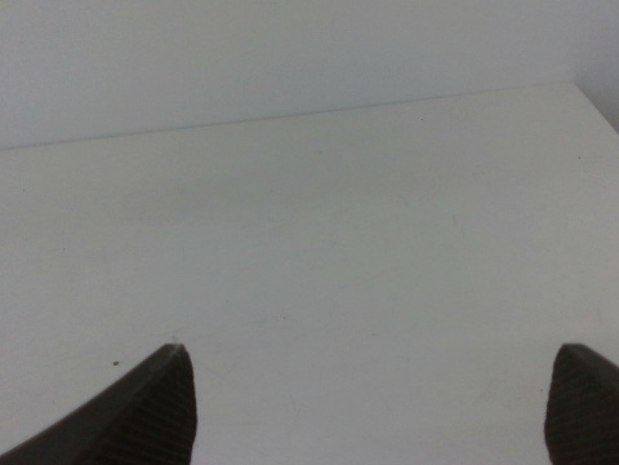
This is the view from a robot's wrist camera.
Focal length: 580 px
Depth of the surface at [225, 45] from the viewer?
23.5 inches.
How far does the surface at [244, 367] lie from the point of view of this shot?
13.0 inches.
How much distance separates the camera from the surface at [351, 255]?
15.9 inches.
Under 8 inches from the camera, the surface at [515, 265]? Write 1 for yes and 0 for no.
0
Which one is deeper in the image, the surface at [40, 72] or the surface at [357, 191]?
The surface at [40, 72].
Distance between the surface at [515, 265] and the surface at [225, 45] please
14.9 inches.
